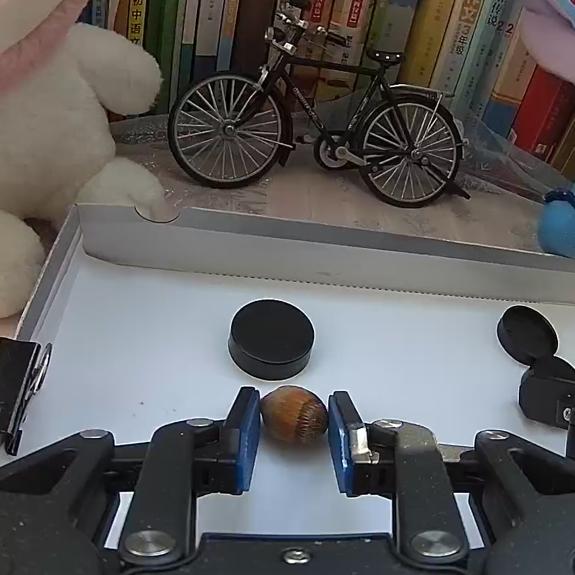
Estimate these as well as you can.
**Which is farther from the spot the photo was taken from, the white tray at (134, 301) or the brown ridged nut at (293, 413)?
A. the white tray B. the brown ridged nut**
A

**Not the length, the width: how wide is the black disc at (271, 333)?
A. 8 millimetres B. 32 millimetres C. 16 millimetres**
B

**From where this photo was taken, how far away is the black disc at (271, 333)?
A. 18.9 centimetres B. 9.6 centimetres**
A

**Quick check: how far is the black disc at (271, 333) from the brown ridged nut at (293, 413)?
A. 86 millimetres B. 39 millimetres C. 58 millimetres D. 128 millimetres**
B

